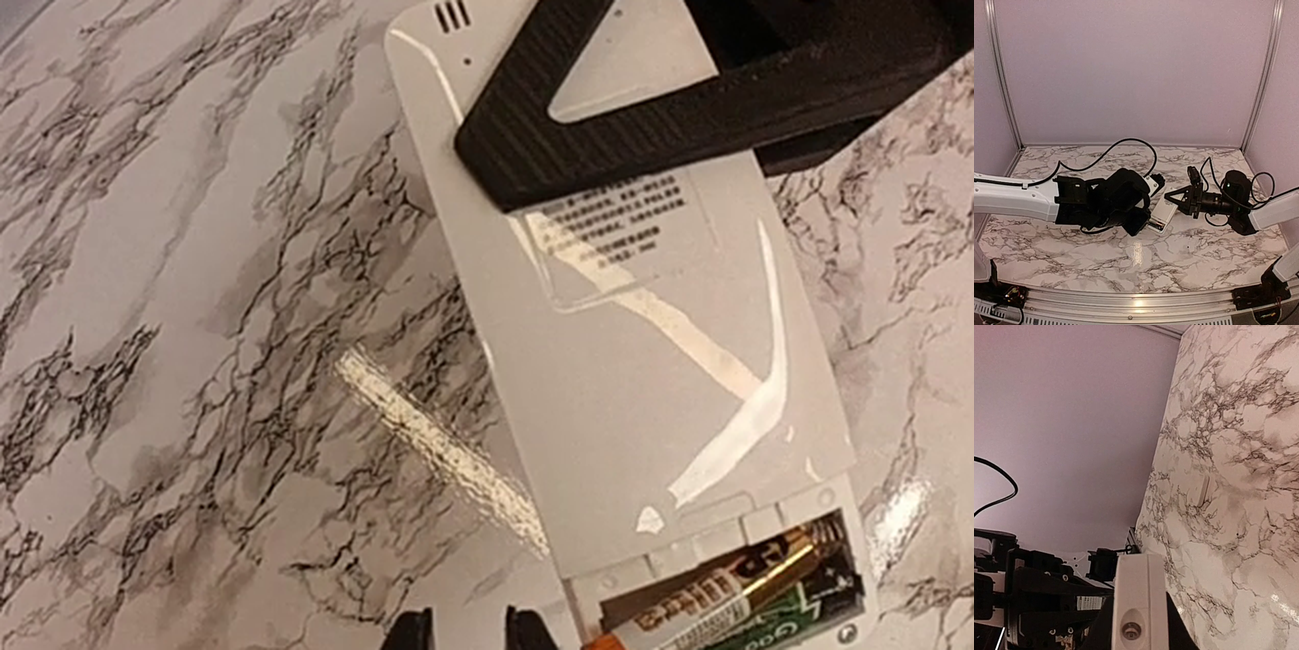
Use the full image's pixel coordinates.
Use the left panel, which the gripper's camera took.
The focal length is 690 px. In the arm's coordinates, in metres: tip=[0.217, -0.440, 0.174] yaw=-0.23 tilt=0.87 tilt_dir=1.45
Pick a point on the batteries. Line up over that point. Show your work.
Batteries: pixel (727, 612)
Going straight down, the gripper lands at: (529, 608)
Gap right in the image ~ 0.042 m
Gap up in the image ~ 0.002 m
Image right, in the arm's axes = (cos(yaw), sin(yaw)) = (cos(-0.23), sin(-0.23)) = (0.974, -0.228)
Image up, in the arm's axes = (-sin(yaw), cos(yaw)) = (0.228, 0.974)
Move = gap right * image right + gap up * image up = 0.042 * (0.974, -0.228) + 0.002 * (0.228, 0.974) = (0.041, -0.008) m
Target = tip + move = (0.217, -0.440) + (0.041, -0.008) = (0.258, -0.448) m
Distance to move = sqrt(0.041**2 + (-0.008)**2) = 0.042 m
Lined up before the move (within 0.02 m)? 0.042 >= 0.02, so no
